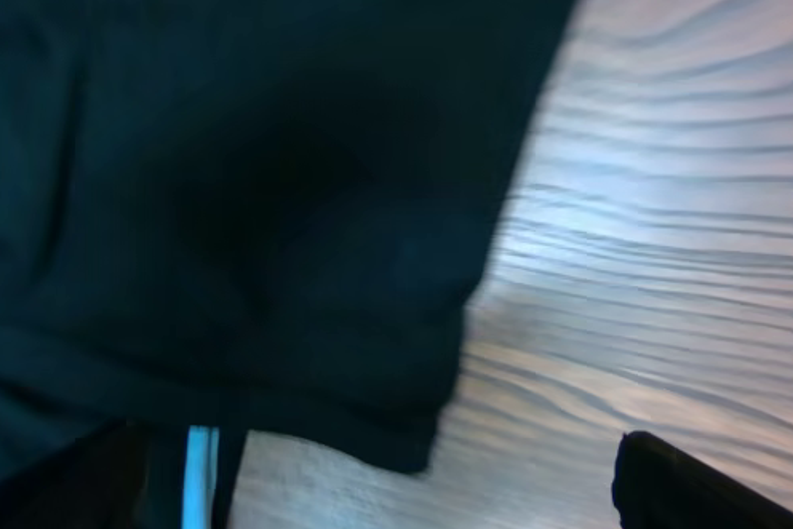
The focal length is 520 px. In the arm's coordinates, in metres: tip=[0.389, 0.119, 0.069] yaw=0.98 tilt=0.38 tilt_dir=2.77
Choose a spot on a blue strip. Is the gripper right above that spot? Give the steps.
Blue strip: pixel (202, 481)
Spot straight below the gripper: (400, 353)
Error right in the image: about -0.063 m
Error up in the image: about -0.042 m
Image right, in the arm's axes = (cos(yaw), sin(yaw)) = (cos(0.98), sin(0.98)) = (0.557, 0.830)
Image up, in the arm's axes = (-sin(yaw), cos(yaw)) = (-0.830, 0.557)
Move = error right * image right + error up * image up = -0.063 * (0.557, 0.830) + (-0.042) * (-0.830, 0.557) = (0.000, -0.076) m
New position = tip + move = (0.389, 0.119) + (0.000, -0.076) = (0.389, 0.043) m
Length of the move = sqrt(0.000^2 + (-0.076)^2) = 0.076 m
Lined up (within 0.02 m)? 0.076 >= 0.02, so no
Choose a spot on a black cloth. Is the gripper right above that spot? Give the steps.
Black cloth: pixel (192, 187)
Spot straight below the gripper: (400, 353)
Error right in the image: about -0.066 m
Error up in the image: about 0.052 m
Image right, in the arm's axes = (cos(yaw), sin(yaw)) = (cos(0.98), sin(0.98)) = (0.557, 0.830)
Image up, in the arm's axes = (-sin(yaw), cos(yaw)) = (-0.830, 0.557)
Move = error right * image right + error up * image up = -0.066 * (0.557, 0.830) + 0.052 * (-0.830, 0.557) = (-0.080, -0.026) m
New position = tip + move = (0.389, 0.119) + (-0.080, -0.026) = (0.309, 0.093) m
Length of the move = sqrt((-0.080)^2 + (-0.026)^2) = 0.084 m
Lined up (within 0.02 m)? 0.084 >= 0.02, so no
